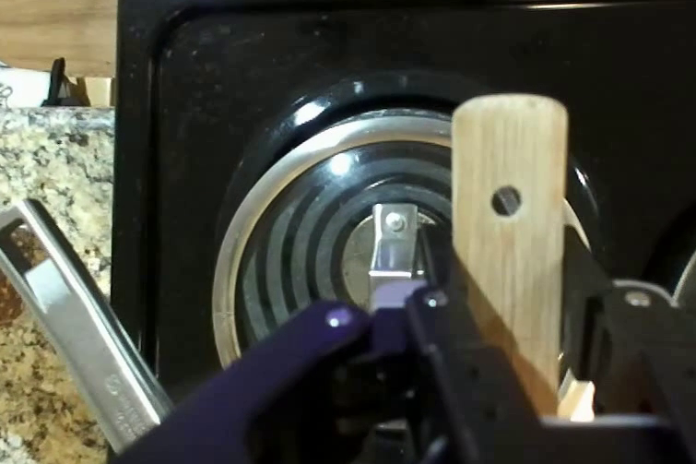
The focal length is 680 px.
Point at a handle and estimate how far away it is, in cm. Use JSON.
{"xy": [120, 386], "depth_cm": 21.8}
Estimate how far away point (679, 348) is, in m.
0.108
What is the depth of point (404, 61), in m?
0.327
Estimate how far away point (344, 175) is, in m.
0.316
